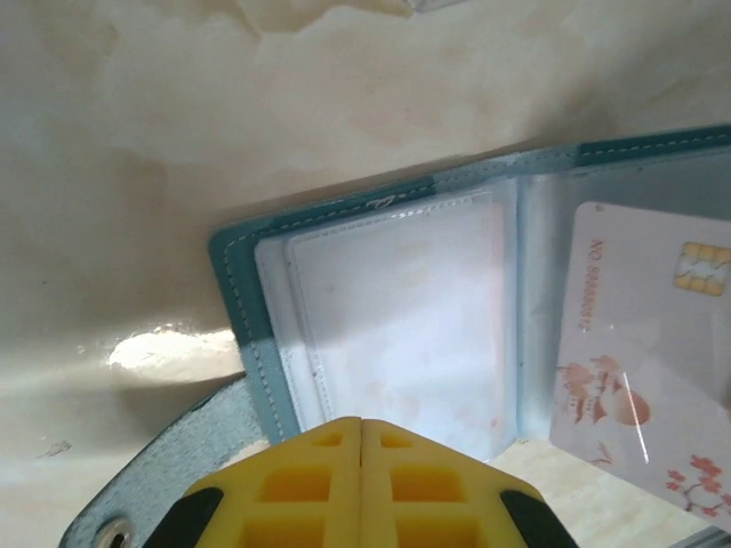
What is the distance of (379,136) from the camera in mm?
109

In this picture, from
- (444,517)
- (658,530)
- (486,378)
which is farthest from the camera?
(658,530)

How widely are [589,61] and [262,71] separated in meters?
0.088

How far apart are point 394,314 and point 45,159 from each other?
3.34 inches

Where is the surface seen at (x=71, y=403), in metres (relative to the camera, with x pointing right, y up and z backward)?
(-0.070, -0.031, -0.108)

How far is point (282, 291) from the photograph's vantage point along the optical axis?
10.8cm

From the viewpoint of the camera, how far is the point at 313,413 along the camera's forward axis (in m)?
0.123

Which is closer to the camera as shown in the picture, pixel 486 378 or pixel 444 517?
pixel 444 517

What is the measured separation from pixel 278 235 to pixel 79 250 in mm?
43

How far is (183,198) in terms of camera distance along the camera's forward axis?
10.0 centimetres

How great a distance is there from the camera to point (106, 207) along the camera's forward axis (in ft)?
0.312

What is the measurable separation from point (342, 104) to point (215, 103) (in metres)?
0.028

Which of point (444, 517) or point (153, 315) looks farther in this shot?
point (153, 315)

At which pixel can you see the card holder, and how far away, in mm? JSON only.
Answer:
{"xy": [254, 309], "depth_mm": 109}

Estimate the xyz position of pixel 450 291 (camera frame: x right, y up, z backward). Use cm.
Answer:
(2.5, -0.4, -12.1)

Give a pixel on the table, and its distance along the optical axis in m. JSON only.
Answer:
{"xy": [173, 348], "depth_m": 0.112}

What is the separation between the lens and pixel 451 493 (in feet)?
0.229

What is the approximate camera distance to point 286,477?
72 millimetres

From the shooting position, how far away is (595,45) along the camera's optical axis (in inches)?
4.67
